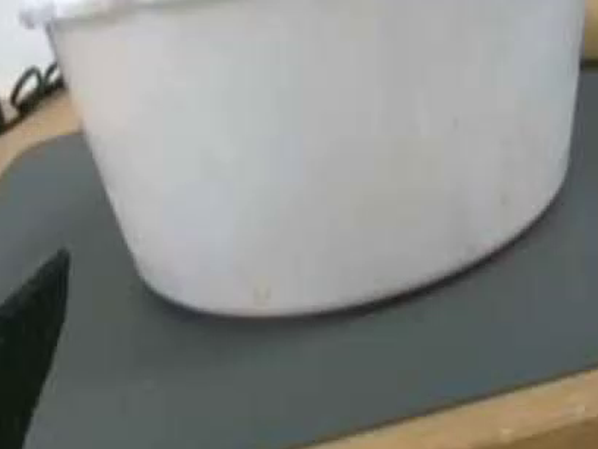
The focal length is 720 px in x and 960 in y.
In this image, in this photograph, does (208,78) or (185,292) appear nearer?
(208,78)

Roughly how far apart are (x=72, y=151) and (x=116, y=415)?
316 millimetres

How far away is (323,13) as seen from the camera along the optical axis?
0.20 metres

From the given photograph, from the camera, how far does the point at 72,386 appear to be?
0.24m

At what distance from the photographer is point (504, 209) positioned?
24.4 centimetres

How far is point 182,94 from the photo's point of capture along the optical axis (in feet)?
0.70

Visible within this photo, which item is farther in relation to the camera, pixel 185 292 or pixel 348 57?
pixel 185 292

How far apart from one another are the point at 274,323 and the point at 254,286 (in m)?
0.01

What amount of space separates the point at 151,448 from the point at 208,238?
5.6cm

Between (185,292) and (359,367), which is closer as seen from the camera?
(359,367)

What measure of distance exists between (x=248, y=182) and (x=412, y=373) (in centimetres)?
6.6

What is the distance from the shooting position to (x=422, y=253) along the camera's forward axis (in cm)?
23.3

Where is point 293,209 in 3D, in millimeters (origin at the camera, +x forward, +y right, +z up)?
(222, -2, 3)

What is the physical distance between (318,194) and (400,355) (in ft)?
0.15

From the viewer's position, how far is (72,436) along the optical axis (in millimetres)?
220

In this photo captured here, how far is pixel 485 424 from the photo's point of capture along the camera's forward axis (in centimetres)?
18.6

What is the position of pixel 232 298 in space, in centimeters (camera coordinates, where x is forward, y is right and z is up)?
(24.2, -2.3, -1.9)

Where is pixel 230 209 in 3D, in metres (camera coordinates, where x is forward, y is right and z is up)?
(0.227, -0.022, 0.004)

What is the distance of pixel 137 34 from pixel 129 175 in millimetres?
46

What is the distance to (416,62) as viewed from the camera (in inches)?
8.22

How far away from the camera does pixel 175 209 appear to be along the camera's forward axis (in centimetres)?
23.8
